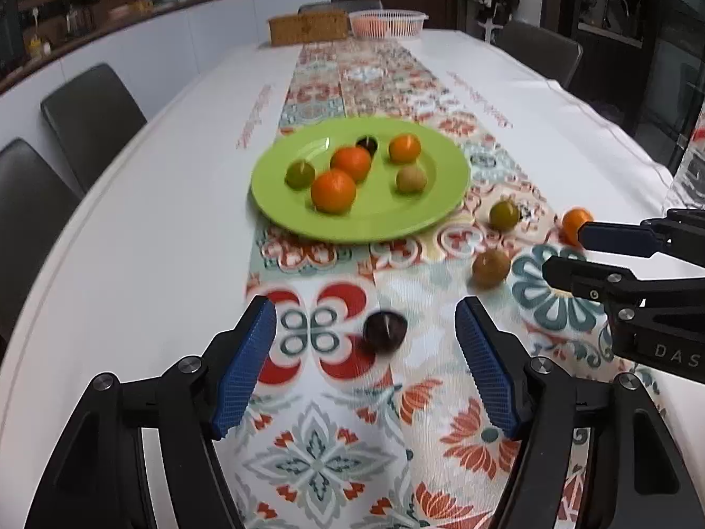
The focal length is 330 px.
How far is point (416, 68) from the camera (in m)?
0.655
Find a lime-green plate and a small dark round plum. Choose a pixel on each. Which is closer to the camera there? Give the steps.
Lime-green plate: at (369, 223), depth ≈ 26.8 cm
Small dark round plum: at (384, 330), depth ≈ 18.6 cm
Comparison: 18.6 < 26.8
Closer: small dark round plum
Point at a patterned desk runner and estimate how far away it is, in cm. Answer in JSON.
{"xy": [327, 456], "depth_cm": 14.6}
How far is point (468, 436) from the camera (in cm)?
15.0
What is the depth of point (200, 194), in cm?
33.5
